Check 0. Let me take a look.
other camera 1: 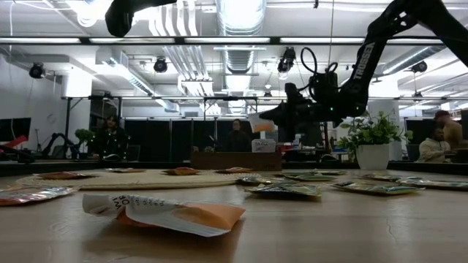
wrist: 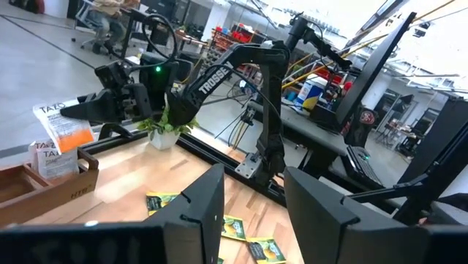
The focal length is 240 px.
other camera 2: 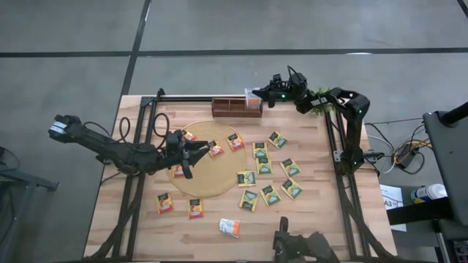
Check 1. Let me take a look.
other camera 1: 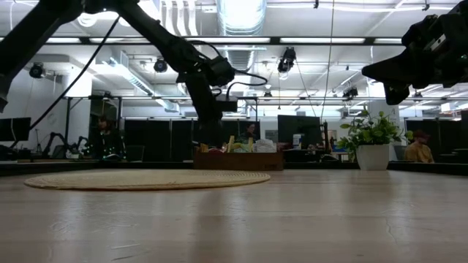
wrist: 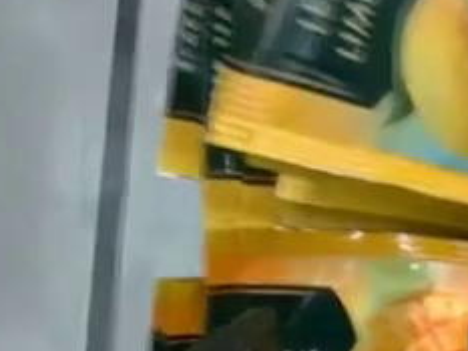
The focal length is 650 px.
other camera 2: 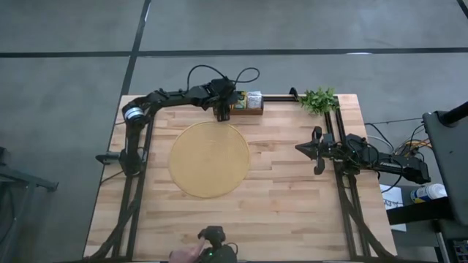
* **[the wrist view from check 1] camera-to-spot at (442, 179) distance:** 111 mm
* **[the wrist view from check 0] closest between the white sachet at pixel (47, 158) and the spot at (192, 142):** The white sachet at pixel (47, 158)
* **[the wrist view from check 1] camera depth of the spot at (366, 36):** 111 mm
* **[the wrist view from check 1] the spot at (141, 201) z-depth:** 1461 mm
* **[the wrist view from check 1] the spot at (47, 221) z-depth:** 1663 mm
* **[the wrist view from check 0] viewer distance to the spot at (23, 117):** 1850 mm
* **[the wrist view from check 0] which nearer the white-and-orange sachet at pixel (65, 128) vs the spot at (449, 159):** The white-and-orange sachet at pixel (65, 128)
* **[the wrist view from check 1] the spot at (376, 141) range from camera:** 110 mm
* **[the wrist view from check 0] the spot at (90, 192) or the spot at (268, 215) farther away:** The spot at (268, 215)
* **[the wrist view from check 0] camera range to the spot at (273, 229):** 587 mm
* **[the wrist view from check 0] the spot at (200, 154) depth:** 726 mm
